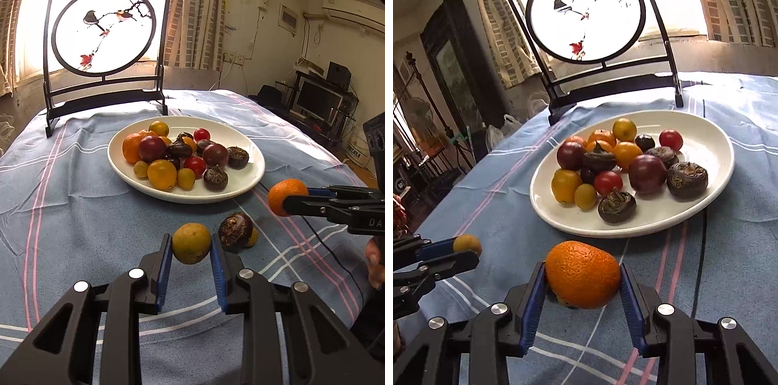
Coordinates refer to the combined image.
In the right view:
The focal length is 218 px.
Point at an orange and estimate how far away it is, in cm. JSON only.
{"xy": [582, 278], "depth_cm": 10.7}
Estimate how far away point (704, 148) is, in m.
0.239
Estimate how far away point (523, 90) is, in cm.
136.9
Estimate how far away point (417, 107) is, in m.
1.554
